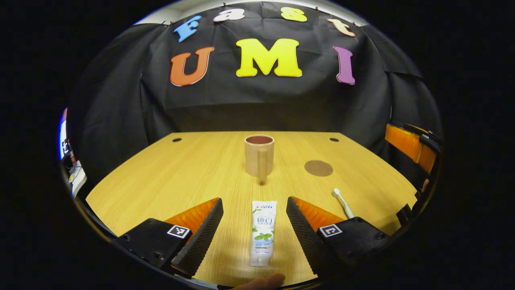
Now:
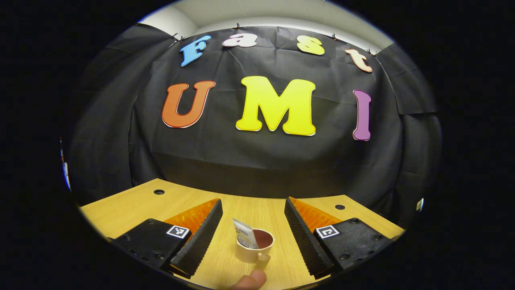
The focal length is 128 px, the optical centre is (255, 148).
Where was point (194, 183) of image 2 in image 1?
[207, 126]
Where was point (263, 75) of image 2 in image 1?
[253, 37]
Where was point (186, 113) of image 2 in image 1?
[193, 73]
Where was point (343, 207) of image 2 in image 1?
[337, 140]
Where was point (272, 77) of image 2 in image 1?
[262, 39]
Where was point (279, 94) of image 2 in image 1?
[268, 49]
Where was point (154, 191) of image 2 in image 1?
[172, 140]
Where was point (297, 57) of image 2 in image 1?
[282, 24]
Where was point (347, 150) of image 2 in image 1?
[332, 89]
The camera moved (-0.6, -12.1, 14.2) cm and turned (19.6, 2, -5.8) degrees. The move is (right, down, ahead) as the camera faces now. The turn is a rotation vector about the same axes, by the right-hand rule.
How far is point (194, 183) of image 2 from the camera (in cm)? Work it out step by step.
Match in image 1: (207, 126)
Lens distortion: too large to triangulate
Depth ≈ 54.5 cm
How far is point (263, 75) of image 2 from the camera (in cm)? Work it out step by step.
Match in image 1: (253, 37)
Lens distortion: too large to triangulate
Depth ≈ 52.6 cm
